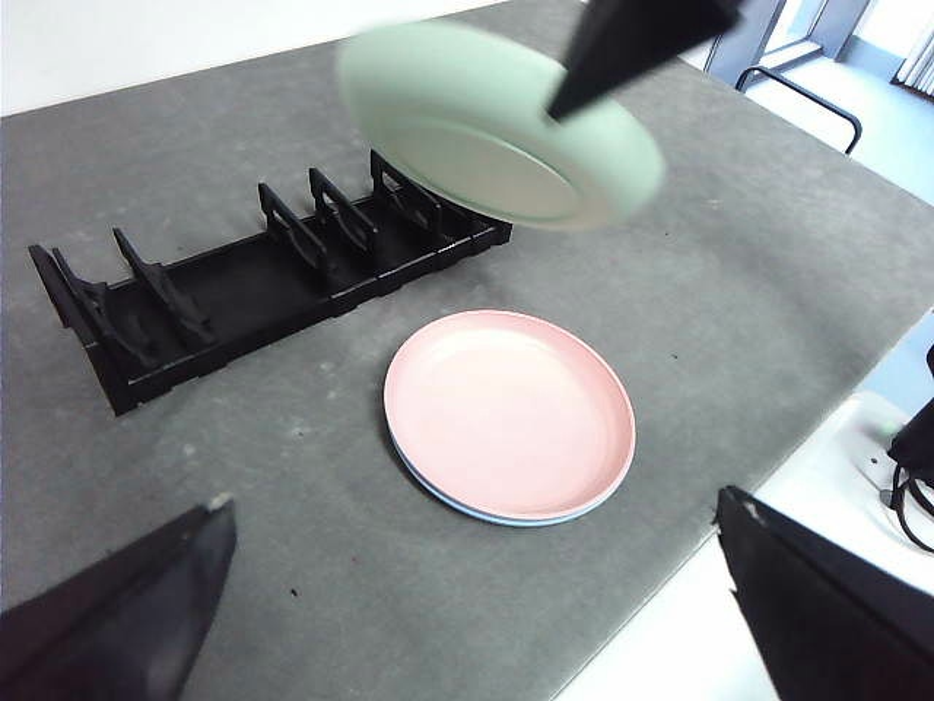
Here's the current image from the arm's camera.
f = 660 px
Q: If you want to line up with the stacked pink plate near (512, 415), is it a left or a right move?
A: Right.
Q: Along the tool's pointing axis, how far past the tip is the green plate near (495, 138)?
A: 27.6 cm.
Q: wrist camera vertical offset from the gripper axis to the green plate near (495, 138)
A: Up by 5.3 cm.
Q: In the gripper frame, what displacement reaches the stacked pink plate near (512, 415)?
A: Right by 2.7 cm; down by 17.0 cm; forward by 38.7 cm.
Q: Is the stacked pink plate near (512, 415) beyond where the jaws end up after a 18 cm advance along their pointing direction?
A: Yep.
